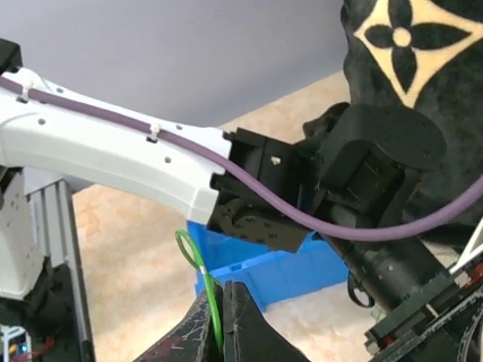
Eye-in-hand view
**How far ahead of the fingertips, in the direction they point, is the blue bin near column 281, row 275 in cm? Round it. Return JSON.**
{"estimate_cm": 25}

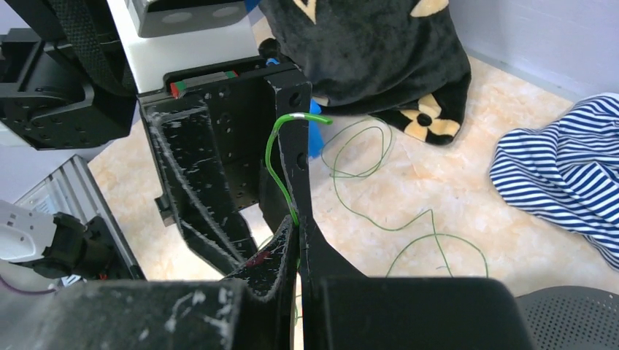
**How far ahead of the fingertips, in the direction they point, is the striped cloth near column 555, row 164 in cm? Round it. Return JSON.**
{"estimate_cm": 20}

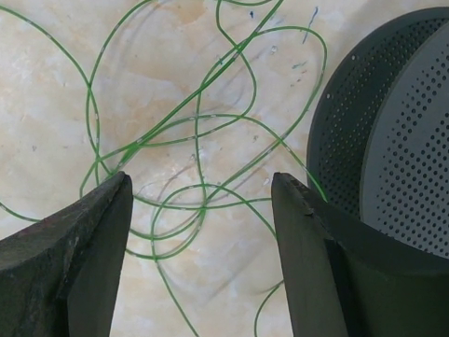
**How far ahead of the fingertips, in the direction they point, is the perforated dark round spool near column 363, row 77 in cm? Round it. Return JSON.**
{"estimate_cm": 11}

